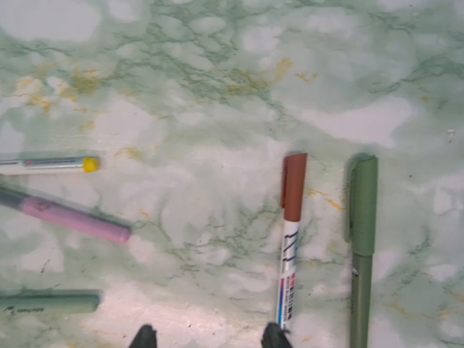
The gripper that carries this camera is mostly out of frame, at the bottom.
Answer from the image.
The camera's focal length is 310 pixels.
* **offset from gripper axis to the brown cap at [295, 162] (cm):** right 6; up 0
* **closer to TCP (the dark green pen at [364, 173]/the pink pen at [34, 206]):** dark green pen
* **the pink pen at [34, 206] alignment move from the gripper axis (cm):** left 12; down 4
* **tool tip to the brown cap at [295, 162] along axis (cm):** 11
